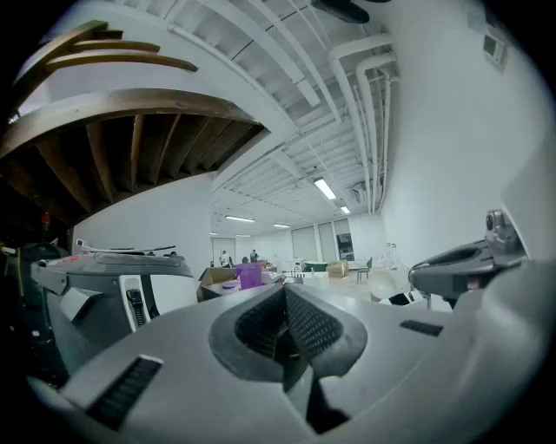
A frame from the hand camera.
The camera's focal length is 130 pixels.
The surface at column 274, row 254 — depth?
Roughly 646.9 cm.
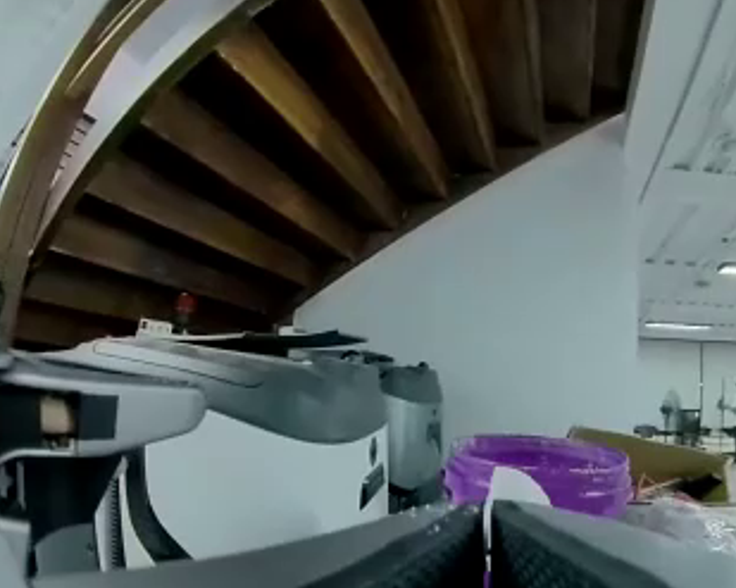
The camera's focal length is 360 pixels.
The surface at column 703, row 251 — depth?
Roughly 244.4 cm.
